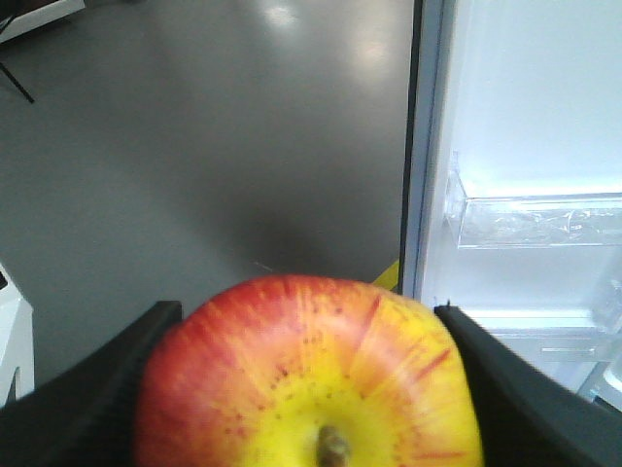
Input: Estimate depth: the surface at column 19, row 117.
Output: Roughly 2.22 metres
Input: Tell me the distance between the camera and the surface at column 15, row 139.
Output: Roughly 2.09 metres
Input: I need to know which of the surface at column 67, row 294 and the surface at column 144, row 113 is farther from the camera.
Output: The surface at column 144, row 113
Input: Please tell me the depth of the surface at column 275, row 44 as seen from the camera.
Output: Roughly 2.49 metres
